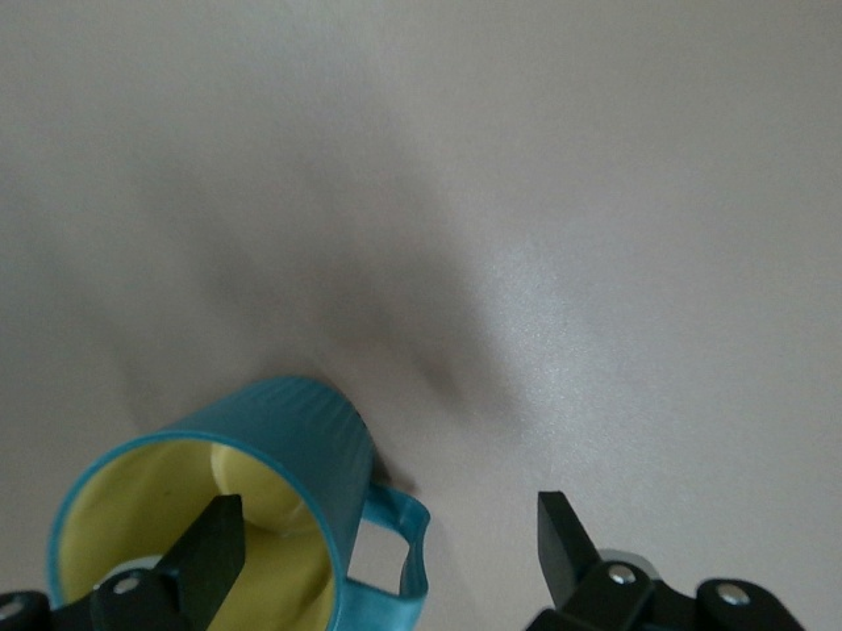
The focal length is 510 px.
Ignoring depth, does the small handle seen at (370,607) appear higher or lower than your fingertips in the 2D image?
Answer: Lower
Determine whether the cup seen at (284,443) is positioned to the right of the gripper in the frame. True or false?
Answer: False
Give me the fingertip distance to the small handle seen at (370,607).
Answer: 36 mm
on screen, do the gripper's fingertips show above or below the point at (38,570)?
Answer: Above
